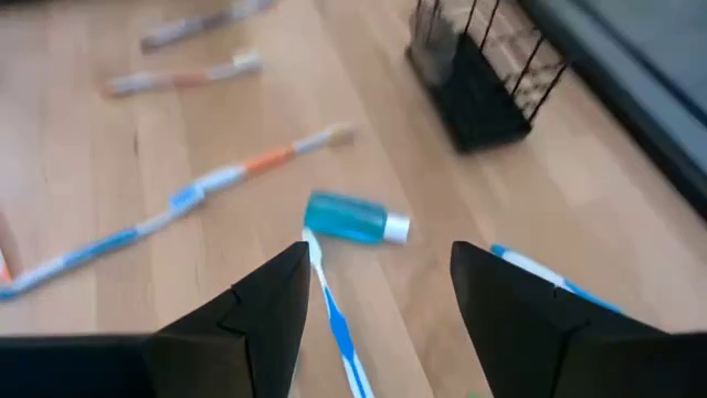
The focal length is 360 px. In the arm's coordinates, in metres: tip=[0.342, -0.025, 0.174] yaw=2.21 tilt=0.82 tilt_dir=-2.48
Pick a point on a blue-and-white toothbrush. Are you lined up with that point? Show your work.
Blue-and-white toothbrush: at (351, 360)
Spot straight below the gripper: (371, 328)
Gap right in the image ≈ -0.016 m
Gap up in the image ≈ -0.023 m
Image right, in the arm's axes = (cos(yaw), sin(yaw)) = (cos(2.21), sin(2.21)) = (-0.597, 0.803)
Image up, in the arm's axes = (-sin(yaw), cos(yaw)) = (-0.803, -0.597)
Move = gap right × image right + gap up × image up = -0.016 × (-0.597, 0.803) + (-0.023) × (-0.803, -0.597) = (0.028, 0.001) m
Goal = tip + move = (0.342, -0.025) + (0.028, 0.001) = (0.370, -0.024) m
Length of the move = √(0.028² + 0.001²) = 0.028 m
Lined up (within 0.02 m)? 0.028 ≥ 0.02, so no
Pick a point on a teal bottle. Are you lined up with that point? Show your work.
Teal bottle: at (347, 217)
Spot straight below the gripper: (371, 328)
Gap right in the image ≈ -0.020 m
Gap up in the image ≈ 0.089 m
Image right, in the arm's axes = (cos(yaw), sin(yaw)) = (cos(2.21), sin(2.21)) = (-0.597, 0.803)
Image up, in the arm's axes = (-sin(yaw), cos(yaw)) = (-0.803, -0.597)
Move = gap right × image right + gap up × image up = -0.020 × (-0.597, 0.803) + 0.089 × (-0.803, -0.597) = (-0.060, -0.069) m
Goal = tip + move = (0.342, -0.025) + (-0.060, -0.069) = (0.282, -0.094) m
Length of the move = √((-0.060)² + (-0.069)²) = 0.091 m
Lined up (within 0.02 m)? 0.091 ≥ 0.02, so no
